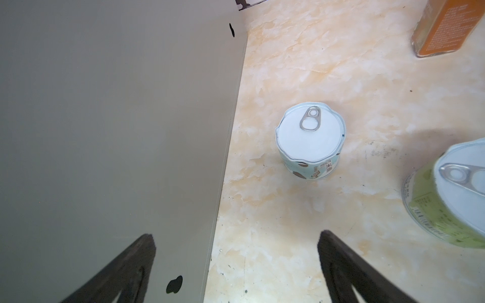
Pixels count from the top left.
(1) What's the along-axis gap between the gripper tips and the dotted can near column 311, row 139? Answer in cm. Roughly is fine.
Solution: 11
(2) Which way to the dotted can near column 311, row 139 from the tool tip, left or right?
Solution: right
